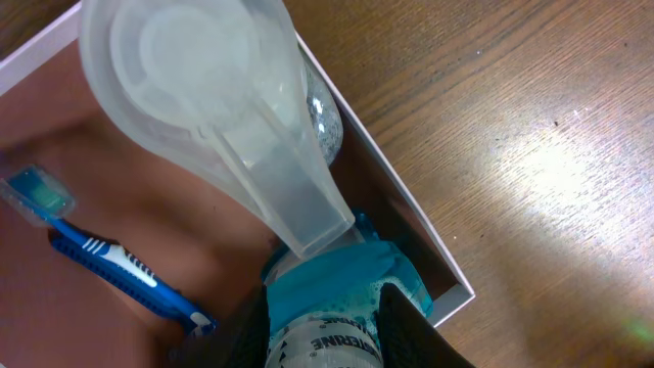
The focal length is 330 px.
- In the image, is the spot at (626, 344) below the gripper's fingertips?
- yep
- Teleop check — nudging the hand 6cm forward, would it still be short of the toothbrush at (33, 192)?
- yep
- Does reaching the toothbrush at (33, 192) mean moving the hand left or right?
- left
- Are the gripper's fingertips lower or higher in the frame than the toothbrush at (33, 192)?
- lower
